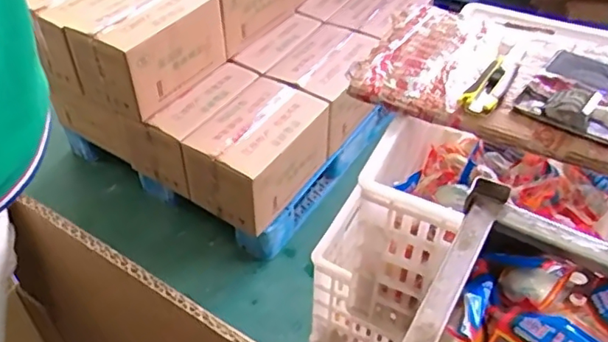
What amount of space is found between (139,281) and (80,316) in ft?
0.438

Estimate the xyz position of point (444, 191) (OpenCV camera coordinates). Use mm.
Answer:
(184, 26, 746)

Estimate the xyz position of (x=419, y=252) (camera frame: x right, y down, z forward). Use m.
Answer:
(0.132, 0.093, 0.651)

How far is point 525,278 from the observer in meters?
0.429

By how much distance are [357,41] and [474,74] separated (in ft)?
3.957

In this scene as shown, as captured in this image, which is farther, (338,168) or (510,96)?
(338,168)

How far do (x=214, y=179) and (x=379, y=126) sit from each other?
849 mm

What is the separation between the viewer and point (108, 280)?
29.3 centimetres

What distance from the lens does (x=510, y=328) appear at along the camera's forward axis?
401 millimetres

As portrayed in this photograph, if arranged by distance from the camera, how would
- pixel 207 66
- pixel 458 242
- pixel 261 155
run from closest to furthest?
pixel 458 242
pixel 261 155
pixel 207 66

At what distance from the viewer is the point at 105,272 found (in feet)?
0.946

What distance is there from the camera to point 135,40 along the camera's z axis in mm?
1457

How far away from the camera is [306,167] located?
1.671 m

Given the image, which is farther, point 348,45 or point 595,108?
point 348,45

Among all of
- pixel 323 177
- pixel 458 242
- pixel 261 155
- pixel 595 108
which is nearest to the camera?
pixel 458 242

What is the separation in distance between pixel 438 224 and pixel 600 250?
18.7 cm

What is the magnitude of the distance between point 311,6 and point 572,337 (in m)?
1.768

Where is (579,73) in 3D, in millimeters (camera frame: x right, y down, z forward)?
(314, -113, 656)

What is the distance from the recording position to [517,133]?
2.061 ft

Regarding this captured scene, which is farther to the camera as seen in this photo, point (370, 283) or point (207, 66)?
point (207, 66)

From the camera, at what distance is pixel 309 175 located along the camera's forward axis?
174.0 cm

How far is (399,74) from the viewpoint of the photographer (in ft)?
2.328

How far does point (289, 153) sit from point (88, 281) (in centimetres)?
129.6
